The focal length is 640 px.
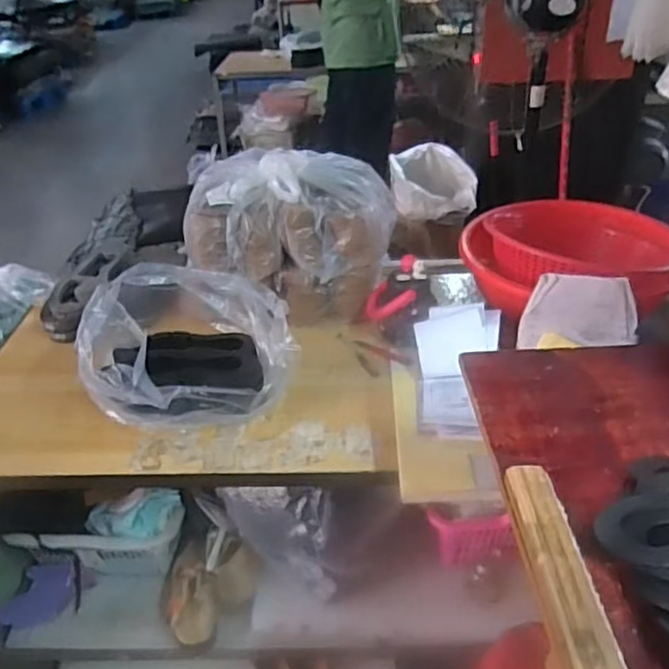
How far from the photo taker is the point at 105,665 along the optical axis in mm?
1353

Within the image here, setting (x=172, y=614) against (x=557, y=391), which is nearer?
(x=557, y=391)

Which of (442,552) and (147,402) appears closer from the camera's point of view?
(147,402)

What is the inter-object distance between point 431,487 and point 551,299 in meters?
0.390

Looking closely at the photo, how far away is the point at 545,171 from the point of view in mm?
2418

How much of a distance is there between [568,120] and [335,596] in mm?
1880

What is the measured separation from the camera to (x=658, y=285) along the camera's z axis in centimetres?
116.3

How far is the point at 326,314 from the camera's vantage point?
131.6cm

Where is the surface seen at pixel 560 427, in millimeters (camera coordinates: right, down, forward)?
(241, 99, 689)

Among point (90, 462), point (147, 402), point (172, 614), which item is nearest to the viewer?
point (147, 402)

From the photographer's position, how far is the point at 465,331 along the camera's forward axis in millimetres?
1132

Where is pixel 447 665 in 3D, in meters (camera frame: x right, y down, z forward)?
(0.228, 0.669, 1.293)

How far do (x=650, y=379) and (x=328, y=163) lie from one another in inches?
30.90

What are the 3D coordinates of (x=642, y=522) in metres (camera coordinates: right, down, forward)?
(0.260, 0.159, 0.545)

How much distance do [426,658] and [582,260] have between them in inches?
34.21

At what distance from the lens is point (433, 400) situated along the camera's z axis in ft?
3.463

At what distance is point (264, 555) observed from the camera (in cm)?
120.7

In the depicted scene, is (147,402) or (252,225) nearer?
(147,402)

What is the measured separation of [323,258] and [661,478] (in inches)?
30.39

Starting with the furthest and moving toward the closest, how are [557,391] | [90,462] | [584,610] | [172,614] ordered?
[172,614]
[90,462]
[557,391]
[584,610]

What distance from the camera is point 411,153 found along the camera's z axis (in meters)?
2.751

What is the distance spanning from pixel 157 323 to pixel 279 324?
1.236 ft

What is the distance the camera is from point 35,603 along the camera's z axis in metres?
1.291
